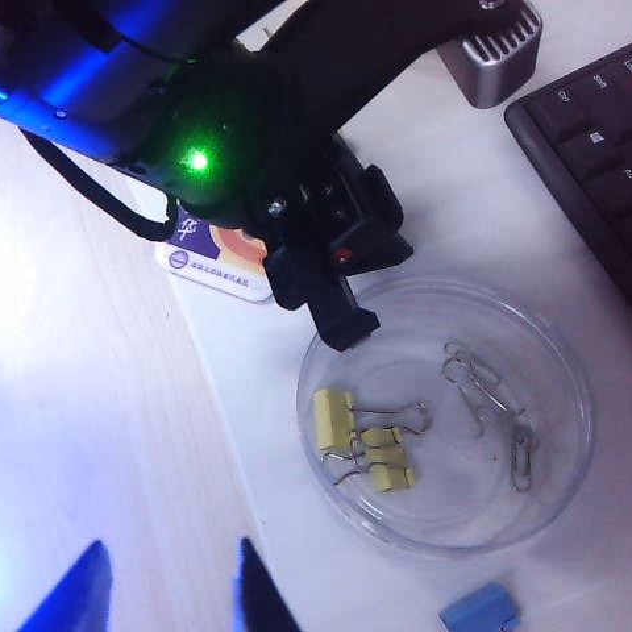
In image coordinates, must the yellow clip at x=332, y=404 move up or down to reach the keyboard at x=581, y=128?

up

Find the yellow clip in the image. Is the keyboard at x=581, y=128 to the right or left of it?

right

